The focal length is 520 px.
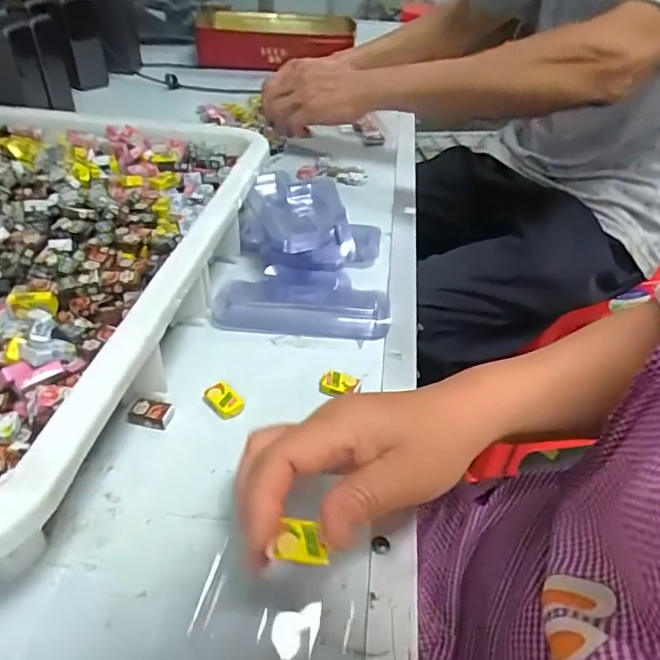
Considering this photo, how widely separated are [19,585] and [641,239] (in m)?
0.78

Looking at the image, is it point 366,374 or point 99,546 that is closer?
point 99,546

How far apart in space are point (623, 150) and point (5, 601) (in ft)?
2.62

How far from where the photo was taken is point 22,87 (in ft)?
2.08

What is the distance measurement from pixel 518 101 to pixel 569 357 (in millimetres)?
372

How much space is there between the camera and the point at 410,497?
0.24m

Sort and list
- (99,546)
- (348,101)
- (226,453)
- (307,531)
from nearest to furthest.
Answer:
(307,531) → (99,546) → (226,453) → (348,101)

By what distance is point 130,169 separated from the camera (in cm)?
50.9

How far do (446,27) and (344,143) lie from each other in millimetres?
317

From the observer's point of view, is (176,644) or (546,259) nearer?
(176,644)

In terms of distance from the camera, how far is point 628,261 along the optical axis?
0.73 m

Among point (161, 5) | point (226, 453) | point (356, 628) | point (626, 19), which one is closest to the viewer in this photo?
point (356, 628)

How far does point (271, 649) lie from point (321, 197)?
370mm

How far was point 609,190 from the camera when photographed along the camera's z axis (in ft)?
2.35

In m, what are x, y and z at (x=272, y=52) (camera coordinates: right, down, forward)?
(-0.108, -0.523, 0.983)

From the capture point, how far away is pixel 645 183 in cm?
71.0

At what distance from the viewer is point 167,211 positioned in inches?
17.69

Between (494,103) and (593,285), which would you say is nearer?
(494,103)

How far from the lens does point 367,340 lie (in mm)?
406

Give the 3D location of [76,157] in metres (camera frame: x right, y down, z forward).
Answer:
(-0.249, -0.170, 0.512)

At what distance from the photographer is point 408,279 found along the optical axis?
1.610ft

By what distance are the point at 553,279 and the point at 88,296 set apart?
0.56m

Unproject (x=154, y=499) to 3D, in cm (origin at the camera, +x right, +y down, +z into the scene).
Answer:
(-10.0, 9.7, 29.7)
